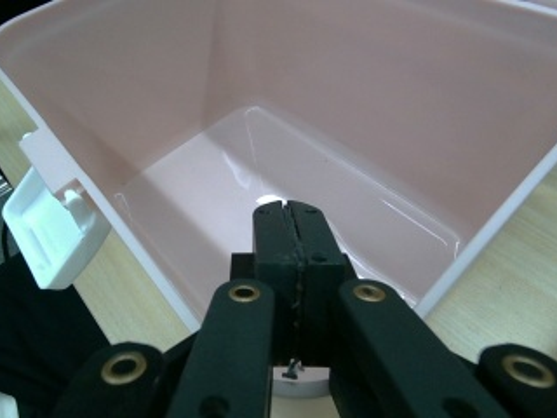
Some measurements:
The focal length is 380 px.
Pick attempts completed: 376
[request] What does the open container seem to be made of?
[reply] It seems to be made of smooth plastic.
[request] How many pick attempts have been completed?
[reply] 376 pick attempts
[request] closer to camera: the spot at pixel (244, 94) or the spot at pixel (56, 232)? Answer in a sentence.
[reply] The nearer one is the spot at pixel (56, 232).
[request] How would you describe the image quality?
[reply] Somewhat soft and grainy
[request] Roughly how far is the spot at pixel (244, 94) from the empty box located at (404, 79) in the actual scene? Roughly is fine. Tell me briefly.
[reply] Just about 0.14 m.
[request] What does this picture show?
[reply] A black gripper points into an empty, pale pinkish-white container with a white latch, which sits on a light wood-look surface.
